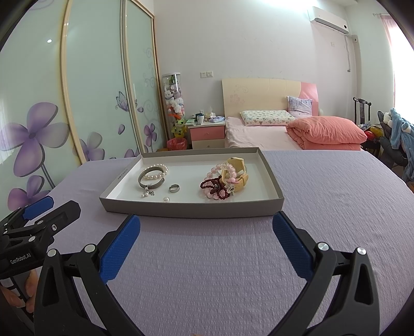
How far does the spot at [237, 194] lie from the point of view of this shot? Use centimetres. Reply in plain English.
The distance from the camera to the spot at [237, 194] is 28.7 cm.
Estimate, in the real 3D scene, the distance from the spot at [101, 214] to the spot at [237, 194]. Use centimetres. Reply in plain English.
The direct distance between the spot at [101, 214] and the spot at [237, 194] works out to 27.4 cm.
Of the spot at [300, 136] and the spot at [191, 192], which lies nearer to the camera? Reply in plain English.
Of the two, the spot at [300, 136] and the spot at [191, 192], the one nearest the camera is the spot at [191, 192].
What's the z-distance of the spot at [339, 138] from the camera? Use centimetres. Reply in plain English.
The spot at [339, 138] is at a depth of 93.7 cm.
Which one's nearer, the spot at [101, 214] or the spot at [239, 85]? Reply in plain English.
In the comparison between the spot at [101, 214] and the spot at [239, 85], the closer to the camera is the spot at [101, 214].
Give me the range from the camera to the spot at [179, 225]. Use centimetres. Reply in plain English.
The distance between the lens and the spot at [179, 225] is 23.6 cm.
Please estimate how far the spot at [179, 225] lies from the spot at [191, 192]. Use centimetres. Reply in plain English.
In the real scene, the spot at [179, 225] and the spot at [191, 192] are separated by 8.8 cm, point to point.
